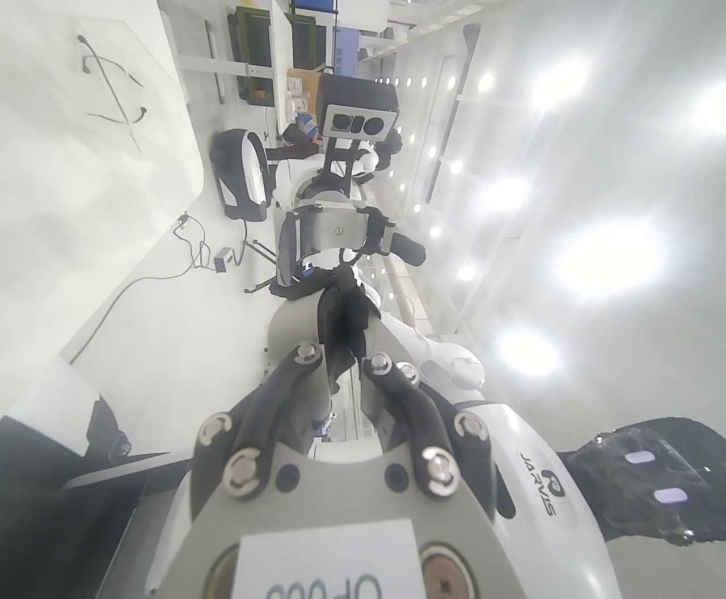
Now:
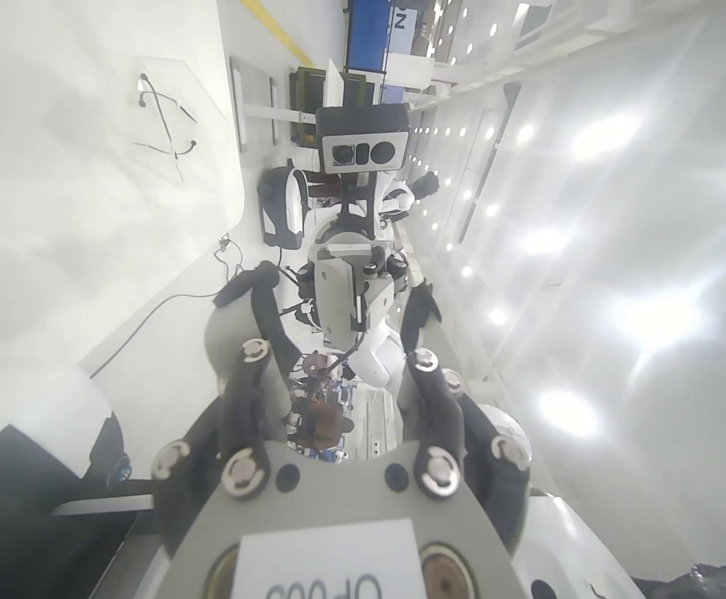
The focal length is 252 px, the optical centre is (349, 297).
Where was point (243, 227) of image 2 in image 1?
[201, 200]
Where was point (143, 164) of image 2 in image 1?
[98, 136]
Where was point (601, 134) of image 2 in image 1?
[556, 82]
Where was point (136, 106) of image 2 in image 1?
[81, 73]
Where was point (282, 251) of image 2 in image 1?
[247, 223]
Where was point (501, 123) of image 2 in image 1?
[462, 71]
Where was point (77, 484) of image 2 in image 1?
[81, 461]
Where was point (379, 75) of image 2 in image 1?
[331, 16]
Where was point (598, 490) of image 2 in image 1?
[550, 412]
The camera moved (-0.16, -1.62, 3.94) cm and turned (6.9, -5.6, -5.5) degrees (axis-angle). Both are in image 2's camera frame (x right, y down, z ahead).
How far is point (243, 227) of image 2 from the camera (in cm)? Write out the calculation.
Same point in image 1: (201, 200)
Lens distortion: small
Corrected for the turn = (201, 200) rotated by (-6.9, 5.6, 5.5) degrees = (245, 226)
Parallax in x = 245 − 243 = 2 px, too small to triangulate
Depth ≈ 196.2 cm
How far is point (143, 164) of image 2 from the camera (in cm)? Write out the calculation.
Same point in image 1: (98, 136)
Lens distortion: small
Corrected for the turn = (98, 136) rotated by (-6.9, 5.6, 5.5) degrees = (169, 168)
Parallax in x = 169 − 143 = 26 px
Pixels from centre = 169 − 349 = -180 px
Depth = (focal length × move right − pixels from centre × move ahead) / parallax = (252 × (-0.16) − (-180) × 3.94) / 26 = (-40.32 − (-709.2)) / 26 = 668.88 / 26 = 25.7 cm
